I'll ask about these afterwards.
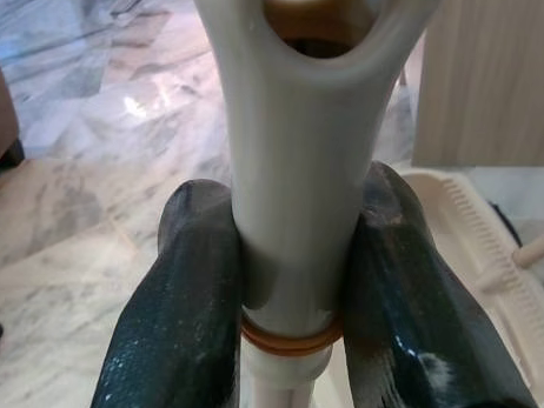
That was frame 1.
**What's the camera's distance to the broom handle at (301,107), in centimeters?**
6 cm

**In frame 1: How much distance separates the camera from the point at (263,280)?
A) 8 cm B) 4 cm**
A) 8 cm

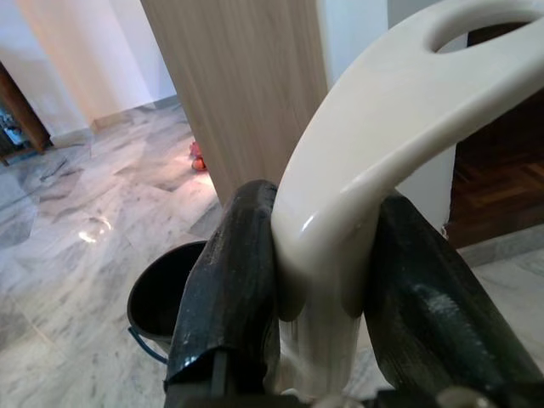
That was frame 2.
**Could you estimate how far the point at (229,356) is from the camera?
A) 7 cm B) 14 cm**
A) 7 cm

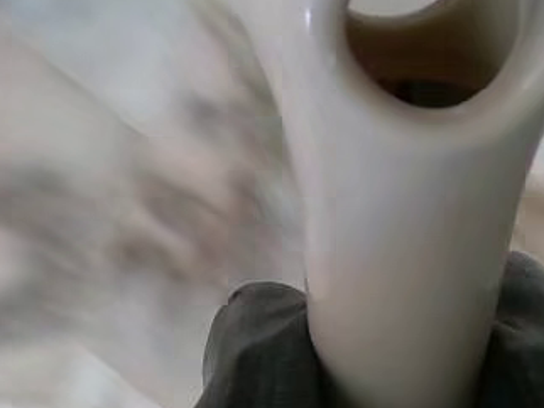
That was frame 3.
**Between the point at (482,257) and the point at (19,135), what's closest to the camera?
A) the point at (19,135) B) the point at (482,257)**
B) the point at (482,257)

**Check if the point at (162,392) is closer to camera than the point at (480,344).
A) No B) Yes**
A) No

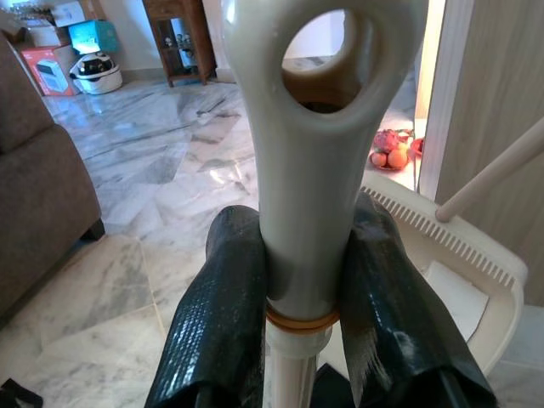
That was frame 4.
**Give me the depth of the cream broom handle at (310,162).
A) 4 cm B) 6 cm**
B) 6 cm

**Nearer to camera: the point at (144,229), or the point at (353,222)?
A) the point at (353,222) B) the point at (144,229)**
A) the point at (353,222)

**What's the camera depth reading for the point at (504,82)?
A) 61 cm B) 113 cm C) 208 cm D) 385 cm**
A) 61 cm

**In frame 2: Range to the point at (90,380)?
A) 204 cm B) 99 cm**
B) 99 cm

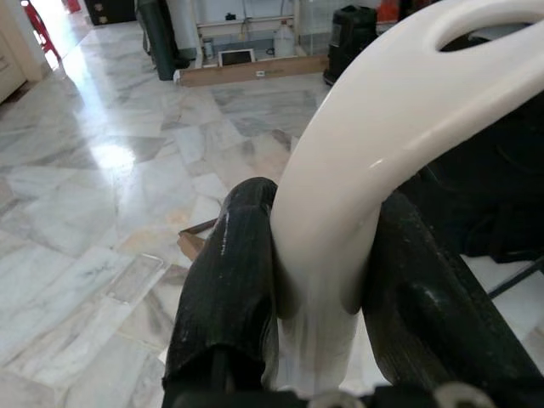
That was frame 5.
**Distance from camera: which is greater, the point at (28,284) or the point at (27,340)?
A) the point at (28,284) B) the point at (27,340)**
A) the point at (28,284)

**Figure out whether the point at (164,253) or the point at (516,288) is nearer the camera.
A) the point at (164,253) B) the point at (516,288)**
B) the point at (516,288)

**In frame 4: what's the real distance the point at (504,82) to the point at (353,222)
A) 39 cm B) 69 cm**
B) 69 cm

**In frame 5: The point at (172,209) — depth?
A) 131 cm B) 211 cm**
A) 131 cm

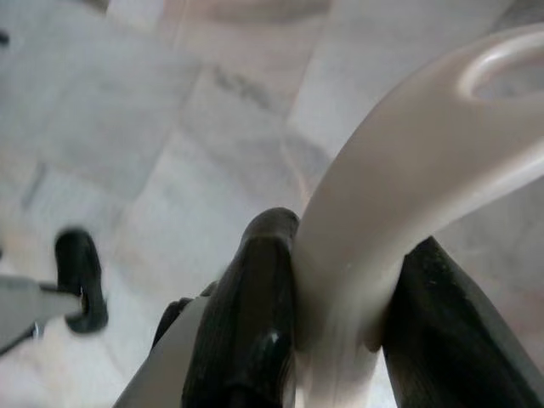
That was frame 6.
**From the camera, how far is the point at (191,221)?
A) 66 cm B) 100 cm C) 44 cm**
A) 66 cm

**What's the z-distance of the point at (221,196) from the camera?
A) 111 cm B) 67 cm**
B) 67 cm

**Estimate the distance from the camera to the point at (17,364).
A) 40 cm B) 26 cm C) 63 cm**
C) 63 cm

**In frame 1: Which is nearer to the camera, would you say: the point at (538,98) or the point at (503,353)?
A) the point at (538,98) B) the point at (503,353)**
B) the point at (503,353)

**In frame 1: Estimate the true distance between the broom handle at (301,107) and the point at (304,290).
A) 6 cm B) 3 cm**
B) 3 cm

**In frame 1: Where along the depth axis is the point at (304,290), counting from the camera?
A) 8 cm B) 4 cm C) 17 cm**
A) 8 cm

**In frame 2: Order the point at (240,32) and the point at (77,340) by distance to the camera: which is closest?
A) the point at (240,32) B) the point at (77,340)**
A) the point at (240,32)

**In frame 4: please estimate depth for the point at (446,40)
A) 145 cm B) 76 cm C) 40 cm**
B) 76 cm

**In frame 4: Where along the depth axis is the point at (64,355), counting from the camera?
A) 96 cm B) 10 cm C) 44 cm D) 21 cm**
A) 96 cm

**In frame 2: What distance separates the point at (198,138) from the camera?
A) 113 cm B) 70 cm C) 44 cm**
A) 113 cm

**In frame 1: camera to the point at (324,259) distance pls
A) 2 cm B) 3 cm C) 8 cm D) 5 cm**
C) 8 cm

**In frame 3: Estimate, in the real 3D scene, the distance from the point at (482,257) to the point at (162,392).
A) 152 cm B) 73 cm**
B) 73 cm

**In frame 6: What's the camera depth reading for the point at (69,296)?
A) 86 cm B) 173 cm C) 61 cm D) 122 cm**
C) 61 cm

